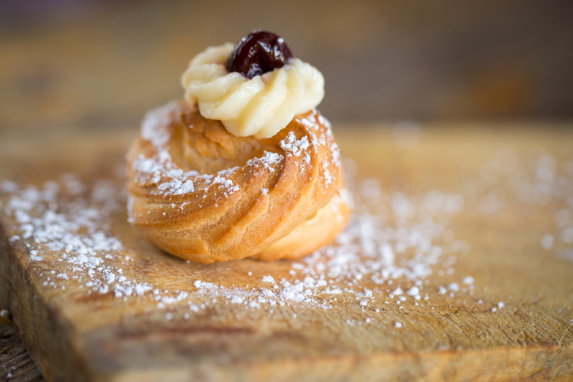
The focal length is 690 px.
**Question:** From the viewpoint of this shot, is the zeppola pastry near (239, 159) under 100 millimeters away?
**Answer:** no

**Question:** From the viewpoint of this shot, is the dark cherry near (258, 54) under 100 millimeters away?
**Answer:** no

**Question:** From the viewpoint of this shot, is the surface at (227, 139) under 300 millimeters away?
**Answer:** yes

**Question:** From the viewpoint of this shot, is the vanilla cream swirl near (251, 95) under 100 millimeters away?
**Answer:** no

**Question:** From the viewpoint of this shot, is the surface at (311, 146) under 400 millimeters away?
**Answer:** yes

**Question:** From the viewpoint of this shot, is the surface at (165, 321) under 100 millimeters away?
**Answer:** no

